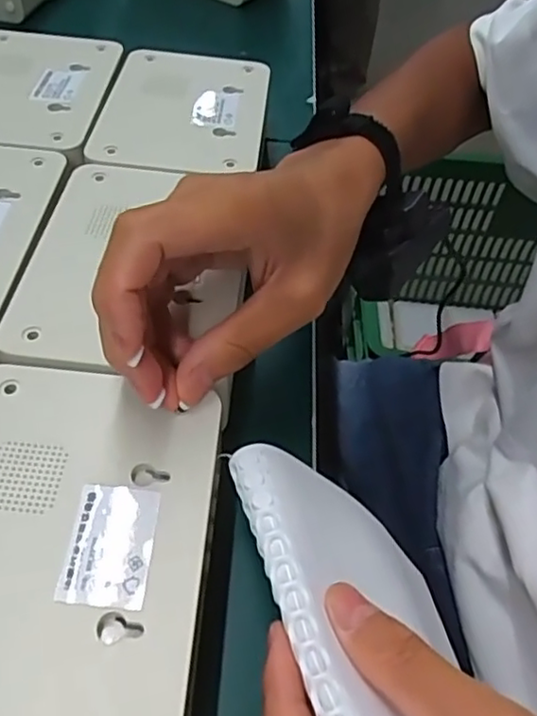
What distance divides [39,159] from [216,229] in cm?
18.6

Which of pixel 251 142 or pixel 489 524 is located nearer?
pixel 251 142

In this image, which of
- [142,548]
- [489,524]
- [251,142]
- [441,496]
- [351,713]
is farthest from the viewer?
[441,496]

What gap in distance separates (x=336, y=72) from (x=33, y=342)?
1.452 meters

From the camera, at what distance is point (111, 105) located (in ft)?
1.235

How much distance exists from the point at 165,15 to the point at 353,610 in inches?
24.17

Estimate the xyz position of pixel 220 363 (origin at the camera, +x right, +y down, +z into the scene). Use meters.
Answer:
(-0.019, 0.002, 0.252)

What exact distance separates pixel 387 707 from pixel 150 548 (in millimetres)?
89

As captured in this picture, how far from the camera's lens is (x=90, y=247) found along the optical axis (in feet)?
1.013

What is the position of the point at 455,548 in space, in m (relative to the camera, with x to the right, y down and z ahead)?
(0.121, 0.123, 0.433)

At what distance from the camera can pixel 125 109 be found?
1.237 ft

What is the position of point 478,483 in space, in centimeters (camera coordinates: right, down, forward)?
(14.1, 8.3, 44.3)

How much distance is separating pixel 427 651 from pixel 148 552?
0.095m

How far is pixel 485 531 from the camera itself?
0.422 meters

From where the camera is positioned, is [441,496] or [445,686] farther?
[441,496]

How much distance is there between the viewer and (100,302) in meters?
0.208

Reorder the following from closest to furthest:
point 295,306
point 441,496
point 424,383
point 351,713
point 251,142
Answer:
point 351,713, point 295,306, point 251,142, point 441,496, point 424,383

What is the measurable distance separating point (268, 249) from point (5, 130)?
21.2 cm

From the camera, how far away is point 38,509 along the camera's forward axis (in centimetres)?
23.1

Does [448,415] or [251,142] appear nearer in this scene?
[251,142]

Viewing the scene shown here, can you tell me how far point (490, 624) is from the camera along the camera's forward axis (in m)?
0.422

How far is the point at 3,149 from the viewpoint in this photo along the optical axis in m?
0.352

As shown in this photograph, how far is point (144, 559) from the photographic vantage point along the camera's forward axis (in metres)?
0.225
